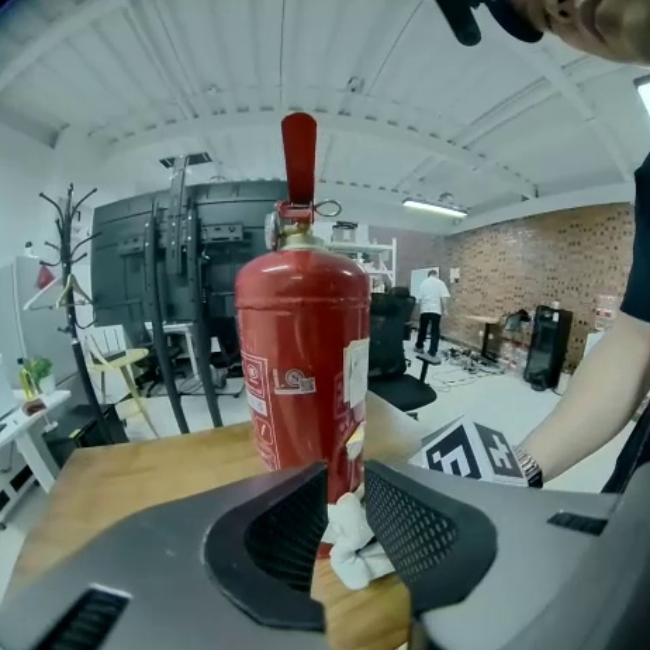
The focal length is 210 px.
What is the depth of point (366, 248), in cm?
329.9
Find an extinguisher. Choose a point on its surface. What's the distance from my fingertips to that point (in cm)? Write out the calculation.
Where the fingertips would meet: pixel (361, 446), depth ≈ 11.0 cm
Extinguisher: pixel (303, 298), depth ≈ 14.5 cm
Ahead = object depth - fingertip depth = 14.5 - 11.0 = 3.5 cm
Right of the fingertips ≈ -3.9 cm
Down from the fingertips ≈ -8.9 cm
Total distance = sqrt(ahead^2 + right^2 + down^2) = sqrt(3.5^2 + (-3.9)^2 + (-8.9)^2) = 10.3 cm
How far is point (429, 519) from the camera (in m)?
0.061
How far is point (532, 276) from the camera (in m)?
2.493
